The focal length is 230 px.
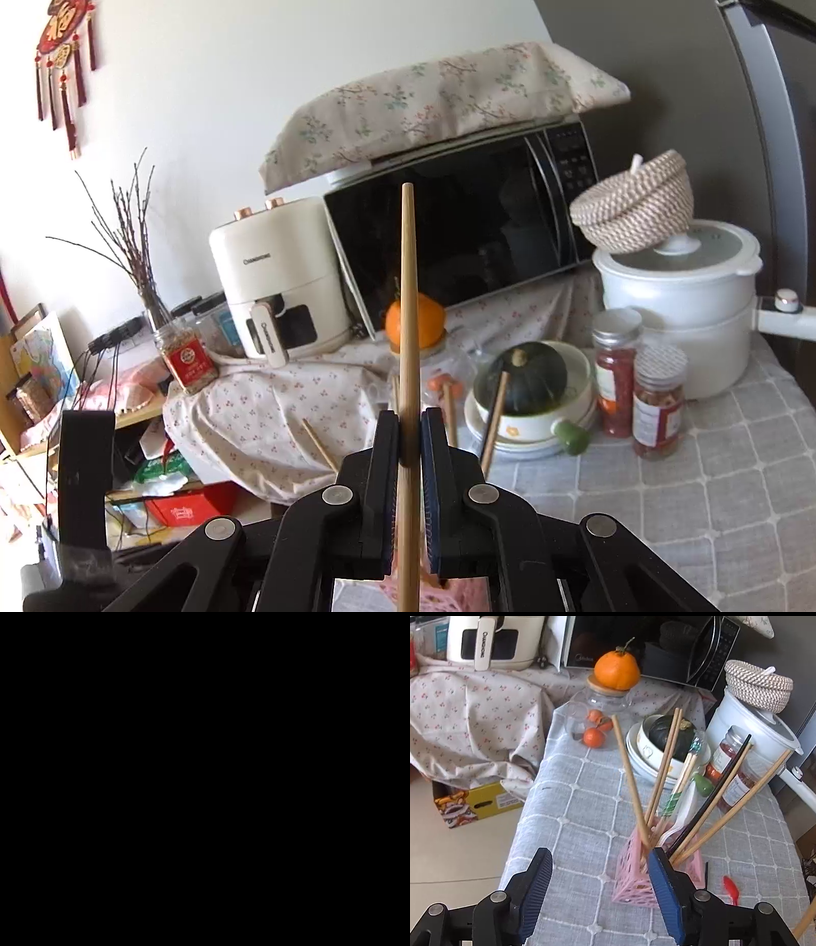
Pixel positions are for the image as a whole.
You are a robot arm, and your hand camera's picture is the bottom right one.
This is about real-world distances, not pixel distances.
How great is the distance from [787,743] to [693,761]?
33.1 cm

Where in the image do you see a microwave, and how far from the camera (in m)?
(644, 626), 0.421 m

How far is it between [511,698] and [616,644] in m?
0.261

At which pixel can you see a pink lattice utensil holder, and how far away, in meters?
[637, 874], 0.188 meters

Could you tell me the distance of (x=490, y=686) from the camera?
405 mm

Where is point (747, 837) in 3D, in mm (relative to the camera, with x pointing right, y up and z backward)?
(282, -113, -398)

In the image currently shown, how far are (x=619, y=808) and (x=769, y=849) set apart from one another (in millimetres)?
355

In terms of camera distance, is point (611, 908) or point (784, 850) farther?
point (784, 850)

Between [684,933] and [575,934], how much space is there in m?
0.211

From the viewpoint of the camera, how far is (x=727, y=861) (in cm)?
34.7

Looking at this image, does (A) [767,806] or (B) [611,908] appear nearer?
(B) [611,908]

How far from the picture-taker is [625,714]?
492 millimetres

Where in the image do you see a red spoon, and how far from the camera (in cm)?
[731, 887], 30.3 cm

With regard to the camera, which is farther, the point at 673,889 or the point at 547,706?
the point at 547,706

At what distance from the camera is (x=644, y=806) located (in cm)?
37.9

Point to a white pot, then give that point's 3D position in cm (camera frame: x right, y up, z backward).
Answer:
(754, 735), at (29.8, 9.8, -39.7)

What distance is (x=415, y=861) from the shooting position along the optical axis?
43.0 centimetres

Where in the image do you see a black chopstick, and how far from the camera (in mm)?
(708,799), 234 mm

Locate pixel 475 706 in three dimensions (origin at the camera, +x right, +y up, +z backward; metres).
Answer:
(-0.293, 0.166, -0.398)

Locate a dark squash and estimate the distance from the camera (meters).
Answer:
(659, 731), 0.392 meters

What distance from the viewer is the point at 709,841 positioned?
36.7 cm

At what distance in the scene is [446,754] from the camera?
42.8cm

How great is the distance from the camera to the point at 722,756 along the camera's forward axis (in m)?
0.401
